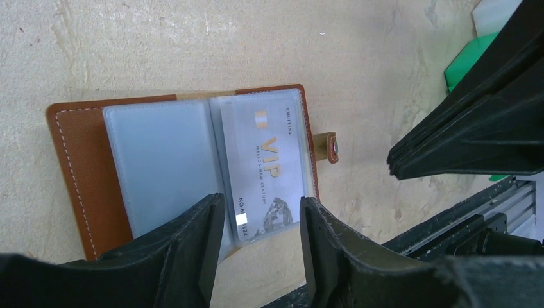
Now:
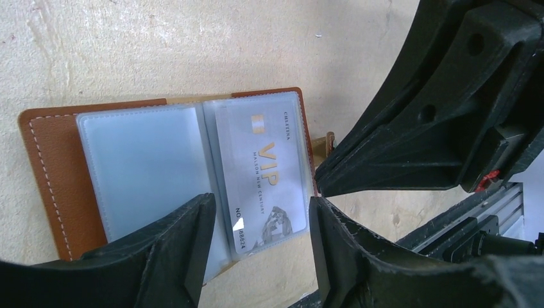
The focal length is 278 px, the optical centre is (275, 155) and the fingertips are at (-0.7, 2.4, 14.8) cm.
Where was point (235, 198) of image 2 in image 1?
[238, 189]
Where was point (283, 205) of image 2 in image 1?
[284, 196]
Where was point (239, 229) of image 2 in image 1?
[242, 218]
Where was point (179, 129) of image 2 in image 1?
[190, 124]
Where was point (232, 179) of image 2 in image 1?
[236, 171]
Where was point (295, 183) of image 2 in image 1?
[296, 176]
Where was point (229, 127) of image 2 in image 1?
[234, 122]
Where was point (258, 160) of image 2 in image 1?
[261, 153]
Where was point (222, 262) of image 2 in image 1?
[226, 248]
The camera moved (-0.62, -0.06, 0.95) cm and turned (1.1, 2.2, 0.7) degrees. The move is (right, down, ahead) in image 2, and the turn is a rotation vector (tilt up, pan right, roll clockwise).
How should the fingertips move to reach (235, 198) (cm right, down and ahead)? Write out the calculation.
In image 1: (238, 189)
Lens distortion: small
Corrected for the turn = (238, 189) rotated by (-1.1, -2.2, -0.7) degrees = (227, 195)
Shift in x = 227 - 235 = -8 px, too small to triangulate
Estimated depth ≈ 16.1 cm
Right of the camera = (x - centre x) * depth / focal length = (235 - 275) * 16.1 / 278 = -2.3 cm
Down from the camera = (y - centre y) * depth / focal length = (198 - 155) * 16.1 / 278 = 2.5 cm
Offset = (right, down, depth) - fingertips = (-2.3, 2.5, 16.1) - (-0.7, 2.4, 14.8) = (-1.6, 0.1, 1.3) cm
Would the fingertips close on that exact spot? maybe
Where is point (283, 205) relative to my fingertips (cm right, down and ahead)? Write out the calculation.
In image 1: (284, 196)
Lens distortion: small
Corrected for the turn = (284, 196) rotated by (-1.1, -2.2, -0.7) degrees = (274, 201)
Shift in x = 274 - 283 = -9 px, too small to triangulate
Estimated depth ≈ 18.1 cm
Right of the camera = (x - centre x) * depth / focal length = (283 - 275) * 18.1 / 278 = 0.5 cm
Down from the camera = (y - centre y) * depth / focal length = (205 - 155) * 18.1 / 278 = 3.3 cm
Offset = (right, down, depth) - fingertips = (0.5, 3.3, 18.1) - (-0.7, 2.4, 14.8) = (1.2, 0.9, 3.3) cm
Would the fingertips close on that exact spot? no
